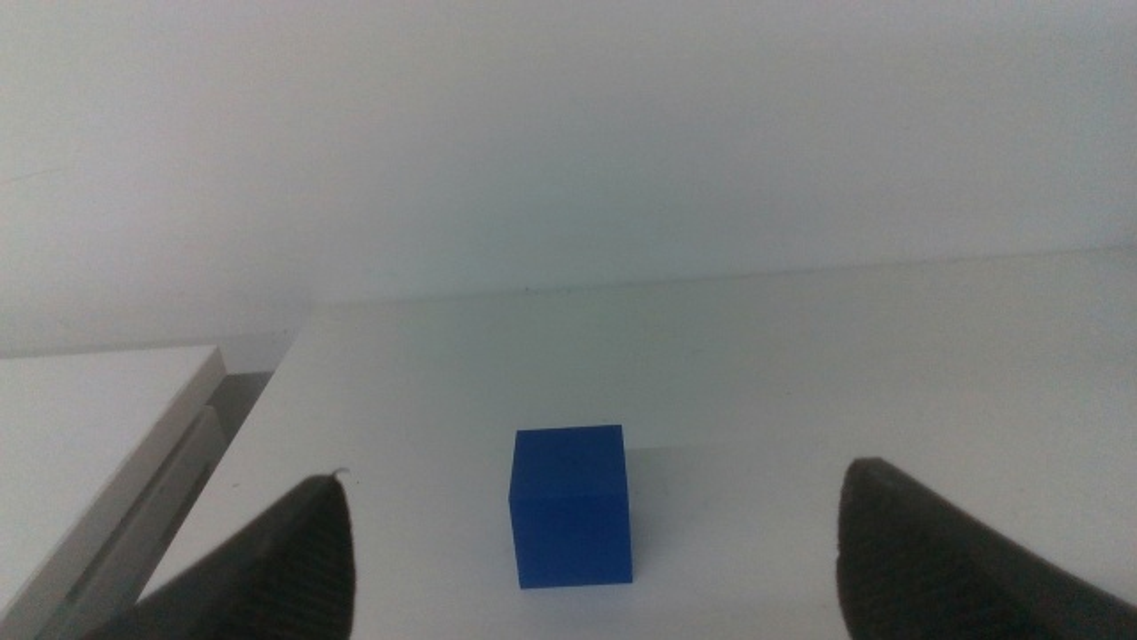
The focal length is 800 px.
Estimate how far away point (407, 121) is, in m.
0.575
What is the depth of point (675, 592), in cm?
35.0
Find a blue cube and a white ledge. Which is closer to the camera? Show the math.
Blue cube: at (572, 507), depth ≈ 33.7 cm
White ledge: at (89, 443), depth ≈ 48.9 cm
Depths: 33.7 < 48.9
Answer: blue cube
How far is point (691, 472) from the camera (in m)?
0.424
